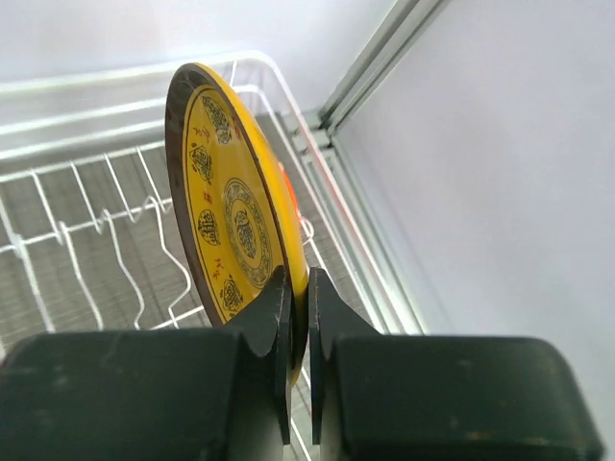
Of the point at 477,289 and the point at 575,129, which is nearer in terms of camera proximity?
the point at 575,129

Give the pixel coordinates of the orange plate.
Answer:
(285, 177)

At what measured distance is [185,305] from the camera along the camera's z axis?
0.361 m

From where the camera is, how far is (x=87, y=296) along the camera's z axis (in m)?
0.329

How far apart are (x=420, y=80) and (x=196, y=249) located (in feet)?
1.022

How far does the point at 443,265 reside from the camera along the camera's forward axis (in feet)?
1.488

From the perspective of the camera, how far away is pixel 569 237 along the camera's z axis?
1.062 feet

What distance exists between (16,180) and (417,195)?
1.351ft

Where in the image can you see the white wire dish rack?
(97, 192)

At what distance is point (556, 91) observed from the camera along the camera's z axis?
298mm

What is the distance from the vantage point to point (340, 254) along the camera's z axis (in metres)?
0.450

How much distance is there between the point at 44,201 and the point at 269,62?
9.48 inches

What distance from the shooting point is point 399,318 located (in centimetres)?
44.9

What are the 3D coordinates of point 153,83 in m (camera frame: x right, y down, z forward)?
(-0.135, -0.128, 0.324)

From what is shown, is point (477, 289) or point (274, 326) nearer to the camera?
point (274, 326)

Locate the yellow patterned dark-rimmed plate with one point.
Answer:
(232, 221)

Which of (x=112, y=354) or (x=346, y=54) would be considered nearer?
(x=112, y=354)

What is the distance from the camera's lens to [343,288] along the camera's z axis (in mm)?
436

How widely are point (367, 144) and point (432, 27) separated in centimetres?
16.4

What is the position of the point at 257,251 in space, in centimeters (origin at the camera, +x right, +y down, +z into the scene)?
(-2.4, 1.0, 17.6)
